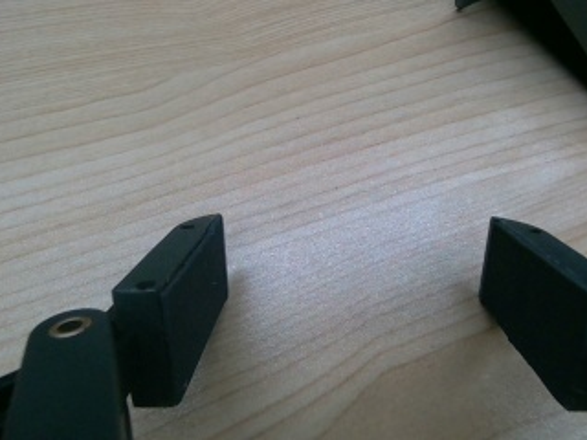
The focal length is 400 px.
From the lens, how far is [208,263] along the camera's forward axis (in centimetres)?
8.3

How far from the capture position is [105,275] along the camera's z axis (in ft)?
0.38

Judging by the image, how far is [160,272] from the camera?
7.0 cm

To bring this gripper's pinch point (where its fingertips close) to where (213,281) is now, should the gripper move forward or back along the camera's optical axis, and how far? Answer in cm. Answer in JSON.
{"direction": "back", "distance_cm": 2.7}

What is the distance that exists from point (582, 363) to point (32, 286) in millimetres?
130

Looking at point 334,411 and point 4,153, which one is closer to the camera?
point 334,411

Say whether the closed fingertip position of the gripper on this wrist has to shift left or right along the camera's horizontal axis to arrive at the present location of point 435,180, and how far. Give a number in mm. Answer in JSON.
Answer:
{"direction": "right", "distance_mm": 29}

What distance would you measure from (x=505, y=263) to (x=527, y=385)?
1.46 inches

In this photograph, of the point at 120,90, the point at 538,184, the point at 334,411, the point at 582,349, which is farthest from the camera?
the point at 120,90

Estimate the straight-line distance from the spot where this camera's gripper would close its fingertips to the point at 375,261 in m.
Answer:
0.008

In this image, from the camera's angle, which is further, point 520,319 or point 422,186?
point 422,186

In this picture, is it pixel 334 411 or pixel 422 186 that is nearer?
pixel 334 411

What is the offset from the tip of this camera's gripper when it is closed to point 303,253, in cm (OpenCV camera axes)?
(-1.3, 0.2, 0.2)

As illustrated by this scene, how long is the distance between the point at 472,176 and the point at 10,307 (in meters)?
0.14

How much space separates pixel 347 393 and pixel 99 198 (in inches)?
3.66

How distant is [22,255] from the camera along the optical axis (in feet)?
0.39

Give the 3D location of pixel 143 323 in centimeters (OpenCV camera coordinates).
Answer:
(-2.4, 1.7, 6.5)

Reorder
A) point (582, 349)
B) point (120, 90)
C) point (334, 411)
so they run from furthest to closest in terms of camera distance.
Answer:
point (120, 90) > point (334, 411) > point (582, 349)

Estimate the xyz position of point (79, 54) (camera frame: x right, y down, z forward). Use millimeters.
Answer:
(-83, -65, 160)

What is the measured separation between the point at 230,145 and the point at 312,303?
0.199 ft

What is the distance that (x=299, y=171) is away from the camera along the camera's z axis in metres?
0.13

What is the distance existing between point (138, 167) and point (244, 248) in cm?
4.7

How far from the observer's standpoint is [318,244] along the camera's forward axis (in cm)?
11.6

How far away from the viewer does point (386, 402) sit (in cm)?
9.4

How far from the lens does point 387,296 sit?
4.24 inches

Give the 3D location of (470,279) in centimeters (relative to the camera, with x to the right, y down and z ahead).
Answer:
(5.0, 1.7, 10.9)

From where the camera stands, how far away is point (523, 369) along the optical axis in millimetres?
96
